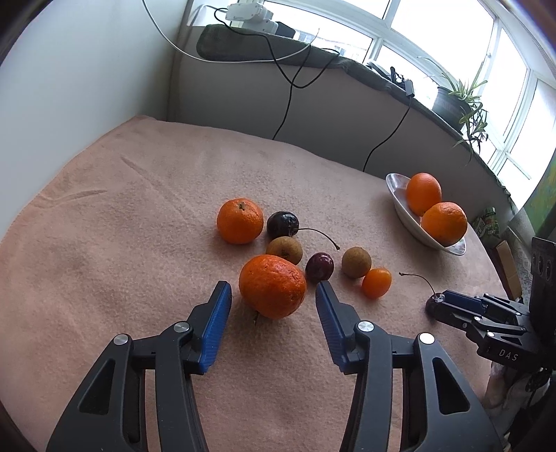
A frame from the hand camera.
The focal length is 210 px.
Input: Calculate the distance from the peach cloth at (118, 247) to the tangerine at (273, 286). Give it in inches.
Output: Estimated: 4.7 inches.
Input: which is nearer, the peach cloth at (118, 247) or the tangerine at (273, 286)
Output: Pretty sure it's the tangerine.
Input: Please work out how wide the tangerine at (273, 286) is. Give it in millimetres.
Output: The tangerine at (273, 286): about 39 millimetres.
